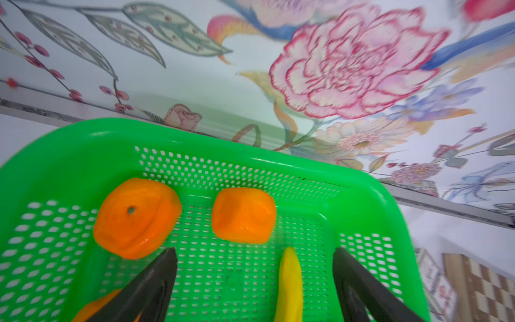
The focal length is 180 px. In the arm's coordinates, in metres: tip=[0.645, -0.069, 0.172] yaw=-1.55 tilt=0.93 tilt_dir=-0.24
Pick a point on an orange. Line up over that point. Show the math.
Orange: pixel (140, 210)
Spot straight below the gripper: (214, 250)
Offset right in the picture: about -0.079 m
Offset up in the picture: about 0.035 m
Picture right, in the arm's axes = (cos(yaw), sin(yaw)) = (cos(-1.55), sin(-1.55)) = (0.021, -1.000)
Picture up, in the arm's axes = (-sin(yaw), cos(yaw)) = (1.000, 0.021)
Move = offset right * picture right + offset up * picture up = -0.079 * (0.021, -1.000) + 0.035 * (1.000, 0.021) = (0.033, 0.080) m
New position = tip + move = (0.645, -0.069) + (0.033, 0.080) = (0.678, 0.011) m
Distance to move = sqrt(0.033^2 + 0.080^2) = 0.087 m
Lined up to begin with (within 0.02 m)? 0.087 >= 0.02, so no
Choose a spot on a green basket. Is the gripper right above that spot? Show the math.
Green basket: pixel (337, 208)
Spot straight below the gripper: (214, 250)
Offset right in the picture: about 0.169 m
Offset up in the picture: about 0.048 m
Picture right, in the arm's axes = (cos(yaw), sin(yaw)) = (cos(-1.55), sin(-1.55)) = (0.021, -1.000)
Picture up, in the arm's axes = (-sin(yaw), cos(yaw)) = (1.000, 0.021)
Move = offset right * picture right + offset up * picture up = 0.169 * (0.021, -1.000) + 0.048 * (1.000, 0.021) = (0.052, -0.168) m
New position = tip + move = (0.645, -0.069) + (0.052, -0.168) = (0.697, -0.237) m
Distance to move = sqrt(0.052^2 + (-0.168)^2) = 0.176 m
Lined up (within 0.02 m)? 0.176 >= 0.02, so no
